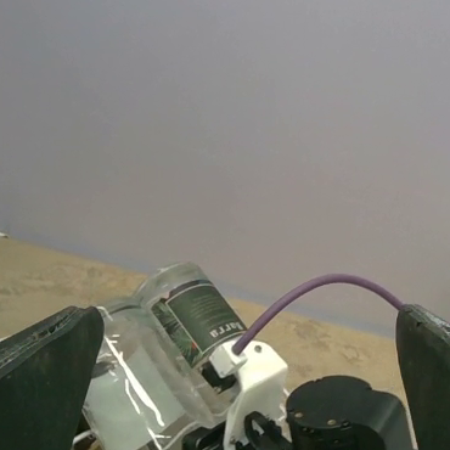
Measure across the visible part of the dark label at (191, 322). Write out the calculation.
True size ≈ 6.7 cm
Endpoints: (170, 337), (224, 300)
Size in the image = sqrt((224 - 170)^2 + (337 - 300)^2) = 65 px
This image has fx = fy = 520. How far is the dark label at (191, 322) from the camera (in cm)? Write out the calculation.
Depth = focal length * true size / size in the image = 520 * 6.7 / 65 = 53.6 cm
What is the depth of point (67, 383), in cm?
12.5
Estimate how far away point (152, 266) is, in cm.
82.6
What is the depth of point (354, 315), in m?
0.88
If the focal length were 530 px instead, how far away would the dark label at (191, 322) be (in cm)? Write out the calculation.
Depth = focal length * true size / size in the image = 530 * 6.7 / 65 = 54.6 cm
